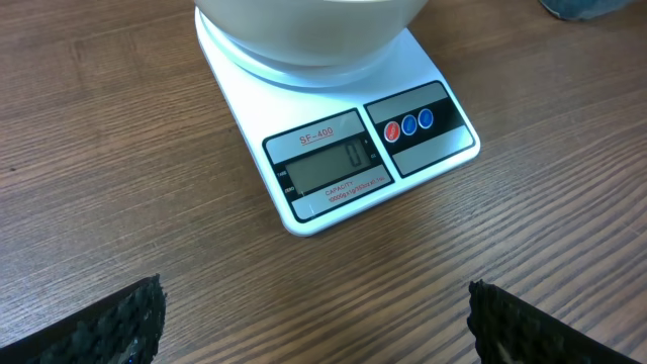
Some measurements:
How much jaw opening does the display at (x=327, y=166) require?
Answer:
1.9 cm
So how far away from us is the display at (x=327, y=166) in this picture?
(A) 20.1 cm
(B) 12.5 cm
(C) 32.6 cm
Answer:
(A) 20.1 cm
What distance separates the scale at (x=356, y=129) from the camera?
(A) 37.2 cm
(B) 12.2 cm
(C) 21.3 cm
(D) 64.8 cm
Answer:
(C) 21.3 cm
